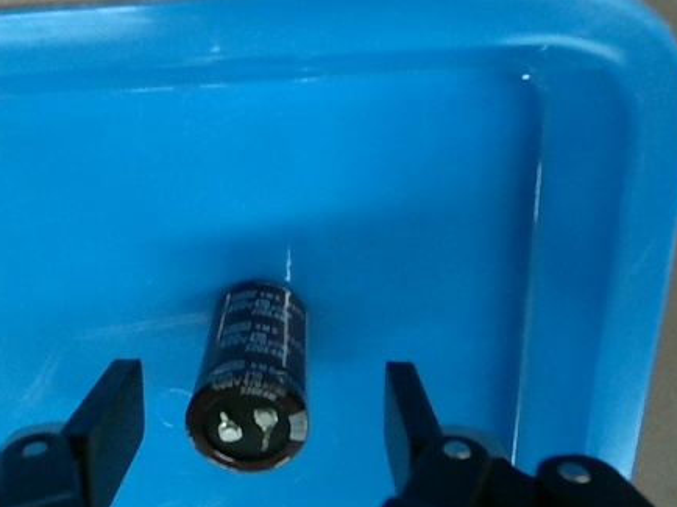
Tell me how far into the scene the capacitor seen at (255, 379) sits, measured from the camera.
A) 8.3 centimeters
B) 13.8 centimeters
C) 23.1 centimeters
B)
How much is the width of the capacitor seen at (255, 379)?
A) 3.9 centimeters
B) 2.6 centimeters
B)
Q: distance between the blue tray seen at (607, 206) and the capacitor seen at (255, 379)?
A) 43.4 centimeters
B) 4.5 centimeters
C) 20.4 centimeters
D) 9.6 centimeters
D)
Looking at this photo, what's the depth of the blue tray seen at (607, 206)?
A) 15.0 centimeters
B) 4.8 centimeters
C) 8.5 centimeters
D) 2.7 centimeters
A)
